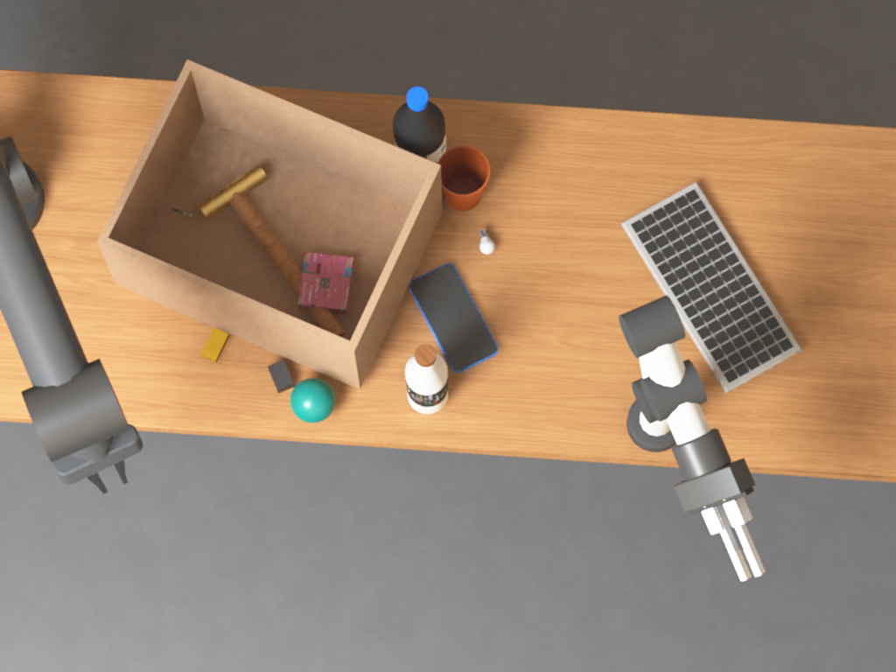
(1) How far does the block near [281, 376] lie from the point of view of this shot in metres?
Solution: The block near [281, 376] sits about 4.21 m away.
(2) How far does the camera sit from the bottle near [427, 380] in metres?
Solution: It's roughly 4.06 m from the lens.
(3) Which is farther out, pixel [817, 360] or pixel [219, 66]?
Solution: It would be pixel [219, 66].
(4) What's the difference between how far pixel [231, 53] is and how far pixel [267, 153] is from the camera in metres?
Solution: Pixel [231, 53] is 0.85 m farther back.
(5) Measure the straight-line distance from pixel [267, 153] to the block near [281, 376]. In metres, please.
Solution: I get 0.35 m.
